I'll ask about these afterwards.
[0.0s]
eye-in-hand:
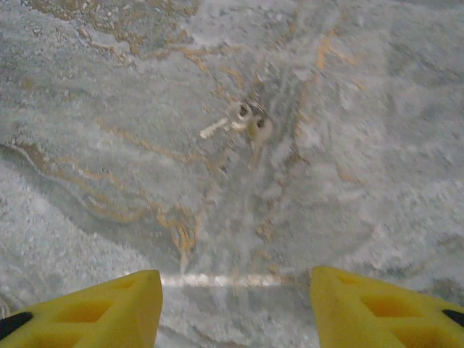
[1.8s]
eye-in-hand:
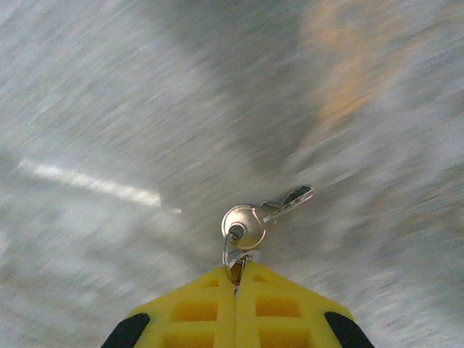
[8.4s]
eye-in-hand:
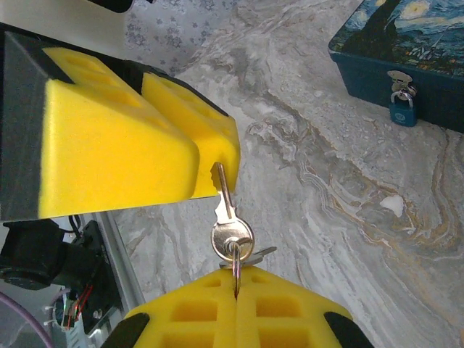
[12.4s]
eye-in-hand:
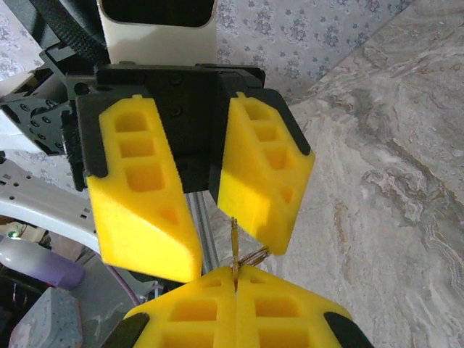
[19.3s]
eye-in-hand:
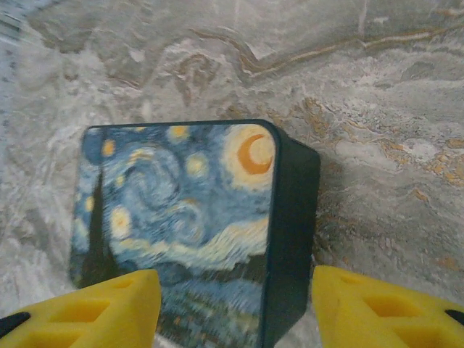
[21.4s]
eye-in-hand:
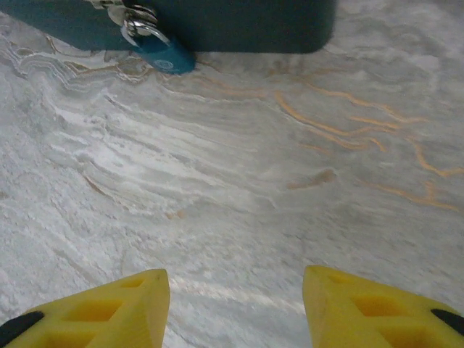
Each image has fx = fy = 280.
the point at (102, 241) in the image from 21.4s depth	7.3 inches
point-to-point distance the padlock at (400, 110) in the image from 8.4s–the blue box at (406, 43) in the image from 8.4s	2.4 inches
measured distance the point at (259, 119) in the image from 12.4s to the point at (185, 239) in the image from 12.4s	2.6 inches
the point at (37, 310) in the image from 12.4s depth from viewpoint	25.1 inches
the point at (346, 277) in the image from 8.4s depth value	10.2 inches
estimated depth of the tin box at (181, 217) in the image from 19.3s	6.4 inches
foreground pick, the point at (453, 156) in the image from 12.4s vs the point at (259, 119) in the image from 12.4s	the point at (259, 119) in the image from 12.4s
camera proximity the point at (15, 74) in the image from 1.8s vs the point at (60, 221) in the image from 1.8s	the point at (15, 74) in the image from 1.8s
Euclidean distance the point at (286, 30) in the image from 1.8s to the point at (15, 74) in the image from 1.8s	2.8 inches
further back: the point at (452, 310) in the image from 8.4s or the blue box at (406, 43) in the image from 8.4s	the blue box at (406, 43) in the image from 8.4s
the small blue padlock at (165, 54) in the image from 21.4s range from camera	5.6 inches
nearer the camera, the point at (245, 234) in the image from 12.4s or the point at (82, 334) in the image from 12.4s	the point at (245, 234) in the image from 12.4s
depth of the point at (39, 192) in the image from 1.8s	3.5 inches
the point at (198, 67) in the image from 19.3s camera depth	10.4 inches
